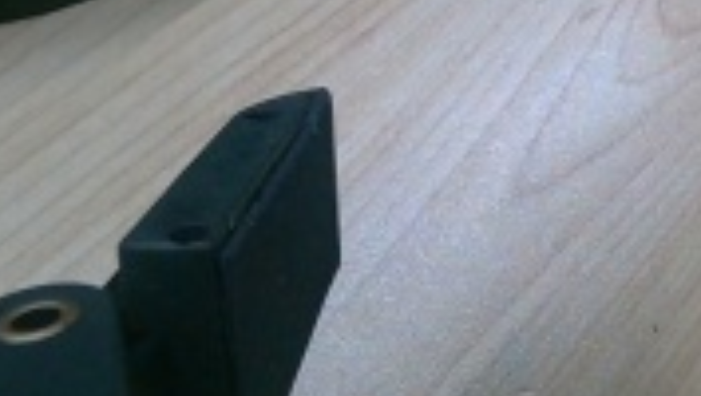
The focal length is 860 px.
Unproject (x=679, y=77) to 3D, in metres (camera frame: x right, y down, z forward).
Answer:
(0.060, -0.022, 0.149)

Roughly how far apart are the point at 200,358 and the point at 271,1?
11.5 centimetres

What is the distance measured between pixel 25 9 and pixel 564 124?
0.11 metres

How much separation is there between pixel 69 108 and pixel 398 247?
0.231 feet

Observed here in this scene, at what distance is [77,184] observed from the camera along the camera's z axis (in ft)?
0.53

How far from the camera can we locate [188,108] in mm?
166

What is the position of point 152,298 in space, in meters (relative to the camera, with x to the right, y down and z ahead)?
(-0.015, 0.008, 0.074)

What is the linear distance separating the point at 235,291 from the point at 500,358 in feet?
0.22

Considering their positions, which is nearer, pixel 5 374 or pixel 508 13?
pixel 5 374

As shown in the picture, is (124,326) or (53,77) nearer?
(124,326)

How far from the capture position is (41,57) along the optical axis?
0.18 m

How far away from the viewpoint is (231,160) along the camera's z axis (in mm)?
86

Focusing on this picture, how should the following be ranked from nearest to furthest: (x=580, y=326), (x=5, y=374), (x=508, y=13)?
(x=5, y=374) → (x=580, y=326) → (x=508, y=13)

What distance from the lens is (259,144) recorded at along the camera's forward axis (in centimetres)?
8.9

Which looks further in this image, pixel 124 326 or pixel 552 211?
pixel 552 211

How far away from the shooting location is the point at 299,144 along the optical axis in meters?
0.09

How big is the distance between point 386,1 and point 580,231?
0.06 metres

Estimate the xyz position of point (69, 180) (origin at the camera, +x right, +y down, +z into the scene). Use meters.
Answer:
(-0.048, -0.004, 0.162)

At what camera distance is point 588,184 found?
5.59 inches

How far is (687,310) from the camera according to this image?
0.13 m

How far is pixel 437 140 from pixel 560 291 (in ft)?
0.12

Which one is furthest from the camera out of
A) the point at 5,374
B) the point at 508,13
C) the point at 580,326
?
the point at 508,13

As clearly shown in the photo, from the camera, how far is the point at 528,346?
0.13m
